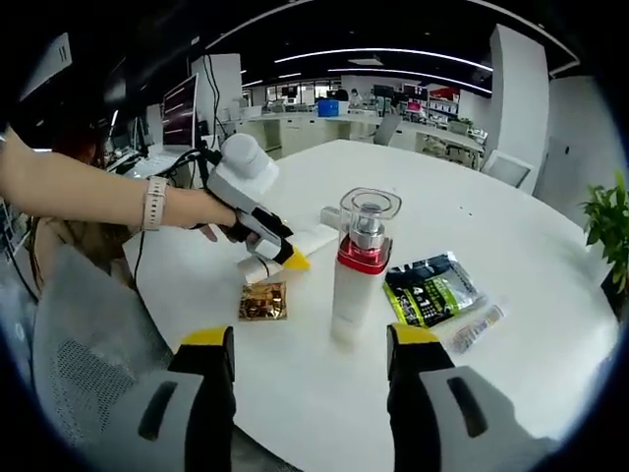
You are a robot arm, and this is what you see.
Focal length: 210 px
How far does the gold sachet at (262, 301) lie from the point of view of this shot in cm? 26.1
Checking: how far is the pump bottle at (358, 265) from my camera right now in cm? 14.3
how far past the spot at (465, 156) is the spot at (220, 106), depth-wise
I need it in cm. 63.8
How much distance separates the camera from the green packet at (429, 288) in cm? 25.6
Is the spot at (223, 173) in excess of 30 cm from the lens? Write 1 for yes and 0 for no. 0
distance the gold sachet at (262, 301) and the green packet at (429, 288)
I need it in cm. 23.4
